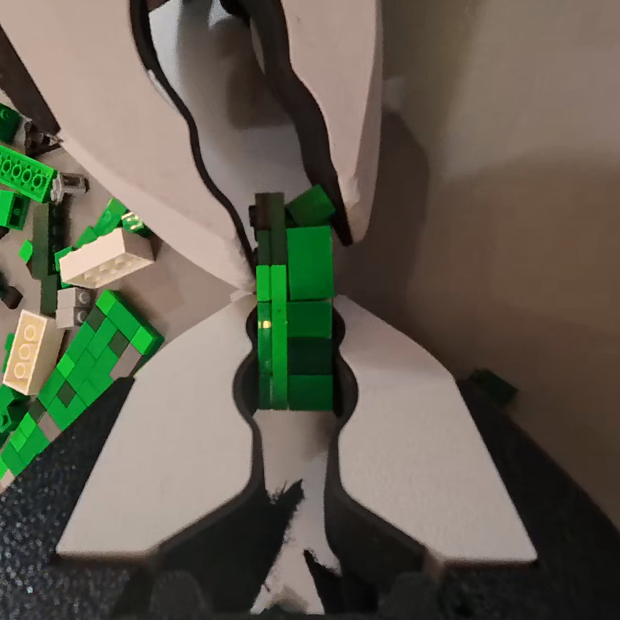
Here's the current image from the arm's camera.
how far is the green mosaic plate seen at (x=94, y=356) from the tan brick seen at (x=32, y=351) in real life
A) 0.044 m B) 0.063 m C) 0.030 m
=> C) 0.030 m
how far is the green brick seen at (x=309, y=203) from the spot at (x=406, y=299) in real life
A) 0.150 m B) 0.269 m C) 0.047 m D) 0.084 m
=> C) 0.047 m
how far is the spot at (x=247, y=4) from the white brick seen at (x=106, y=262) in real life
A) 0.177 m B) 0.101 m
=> B) 0.101 m
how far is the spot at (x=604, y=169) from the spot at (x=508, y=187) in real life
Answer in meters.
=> 0.023 m
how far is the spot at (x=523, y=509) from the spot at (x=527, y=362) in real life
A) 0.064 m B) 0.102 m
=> A) 0.064 m
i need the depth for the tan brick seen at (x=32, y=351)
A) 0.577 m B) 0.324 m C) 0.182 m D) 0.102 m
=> C) 0.182 m
